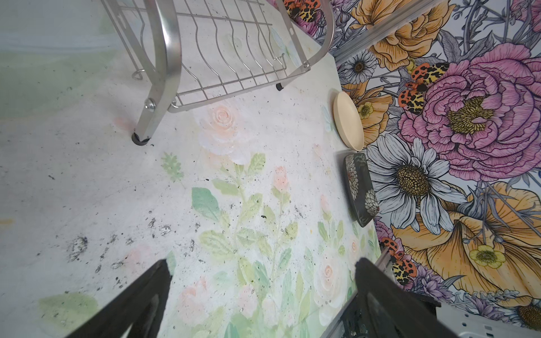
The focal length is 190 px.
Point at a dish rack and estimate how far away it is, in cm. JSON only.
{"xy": [224, 61], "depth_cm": 33.2}
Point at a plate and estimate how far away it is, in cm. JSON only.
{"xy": [344, 109], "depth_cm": 65.8}
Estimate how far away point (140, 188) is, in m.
0.20
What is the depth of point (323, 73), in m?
0.64
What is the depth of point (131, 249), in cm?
18.8
